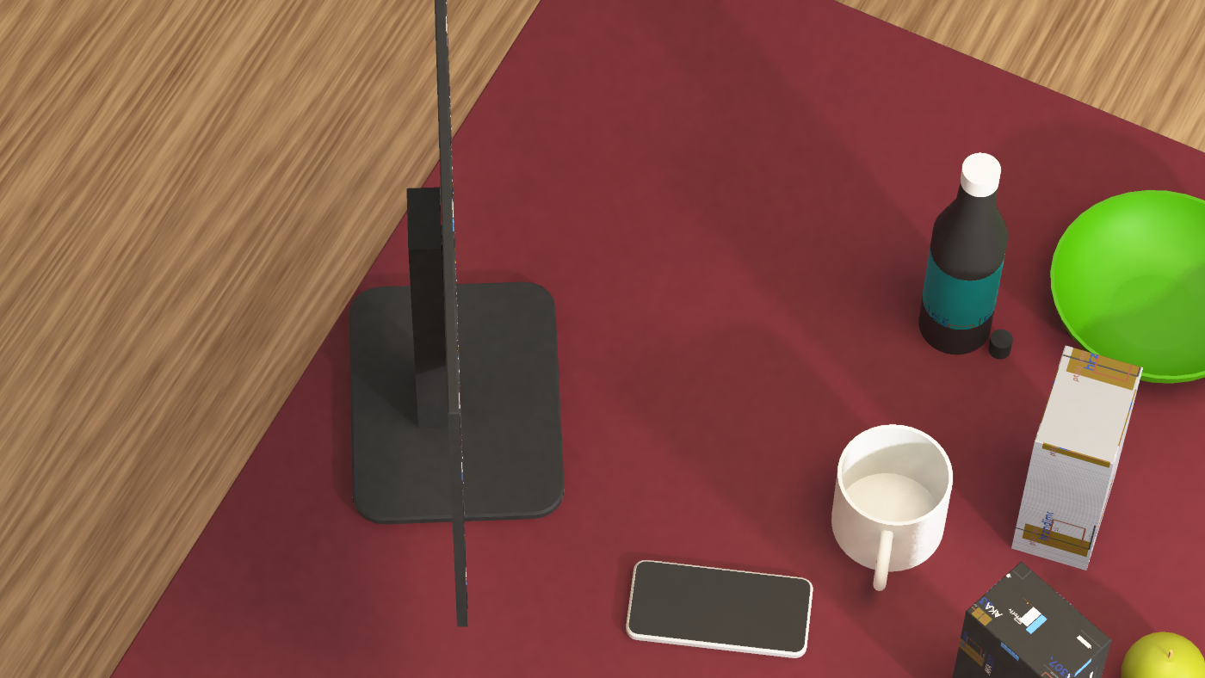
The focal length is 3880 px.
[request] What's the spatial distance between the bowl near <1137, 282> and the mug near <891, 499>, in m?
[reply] 0.30
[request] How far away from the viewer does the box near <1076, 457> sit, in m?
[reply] 2.95
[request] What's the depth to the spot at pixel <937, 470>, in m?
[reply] 3.08
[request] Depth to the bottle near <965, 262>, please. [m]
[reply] 3.07
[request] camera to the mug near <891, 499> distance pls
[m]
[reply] 3.12
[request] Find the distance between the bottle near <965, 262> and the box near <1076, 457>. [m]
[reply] 0.21
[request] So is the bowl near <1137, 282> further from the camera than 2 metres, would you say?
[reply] Yes
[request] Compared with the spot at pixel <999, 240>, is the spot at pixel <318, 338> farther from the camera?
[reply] Yes
